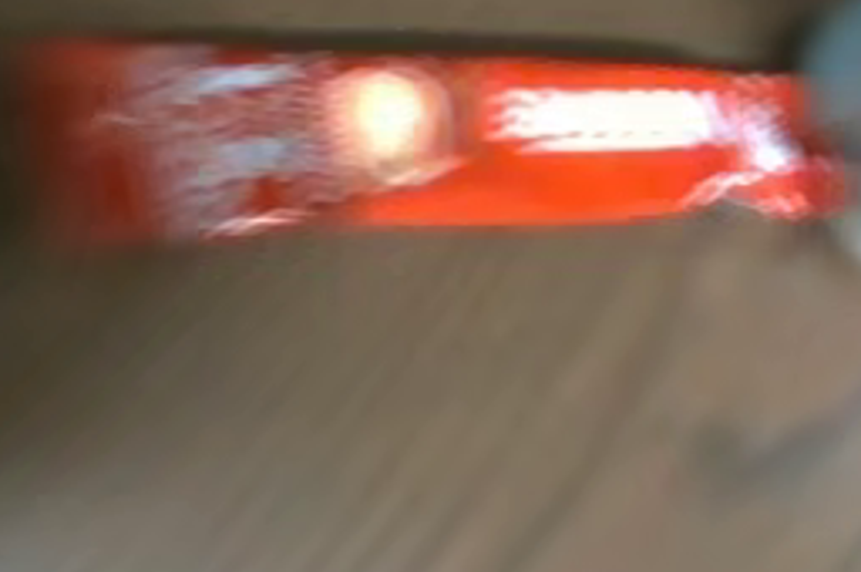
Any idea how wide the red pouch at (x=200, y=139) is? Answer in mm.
26
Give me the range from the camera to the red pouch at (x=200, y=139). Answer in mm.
145
